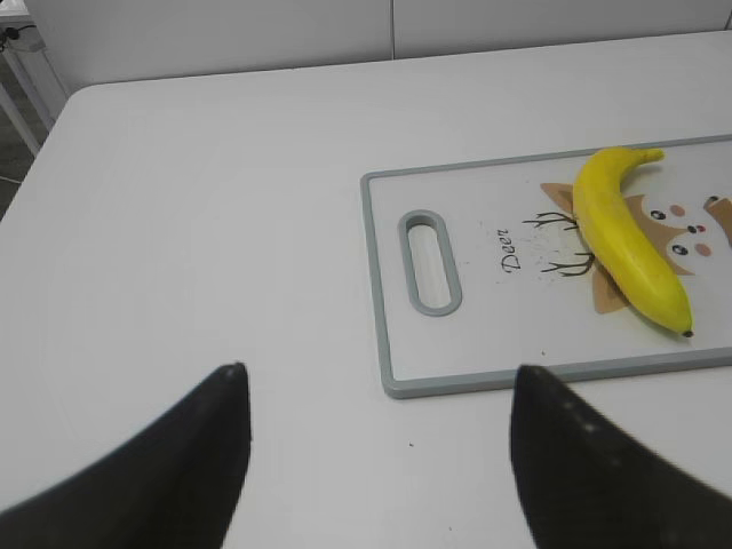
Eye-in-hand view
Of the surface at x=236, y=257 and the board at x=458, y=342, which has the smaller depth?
board at x=458, y=342
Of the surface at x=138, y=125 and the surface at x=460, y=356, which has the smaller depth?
surface at x=460, y=356
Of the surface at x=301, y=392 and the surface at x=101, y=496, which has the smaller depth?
surface at x=101, y=496
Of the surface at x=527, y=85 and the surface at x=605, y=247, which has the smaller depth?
surface at x=605, y=247
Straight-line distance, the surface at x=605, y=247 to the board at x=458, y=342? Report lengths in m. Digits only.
0.128
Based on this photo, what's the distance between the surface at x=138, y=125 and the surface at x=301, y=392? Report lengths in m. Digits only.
0.390
